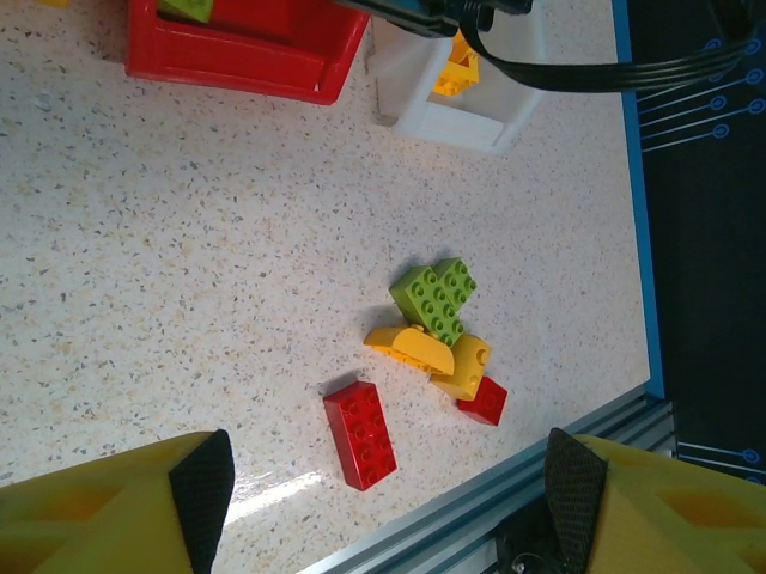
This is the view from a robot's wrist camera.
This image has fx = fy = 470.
Q1. What advance is still needed to bring the fingertips level with the red container at (x=285, y=48)? Roughly is fine. Reply in plain English.
A1. That'd be 22 centimetres.

Q2. Does the green lego at (x=419, y=293) lie on the left-hand or right-hand side of the gripper? Reply in plain English.
A2. right

Q3. What forward advance puts the fingertips level with the green lego at (x=419, y=293)? Roughly is fine. Reply in plain English.
A3. The green lego at (x=419, y=293) is 24 centimetres ahead.

Q4. Is the red container at (x=285, y=48) located at the right of the gripper, in this picture? True or false?
A4. False.

Q5. In the wrist camera image, does the gripper need to move up or down to point straight at the red container at (x=285, y=48)? Reply in plain English.
A5. In the picture, up.

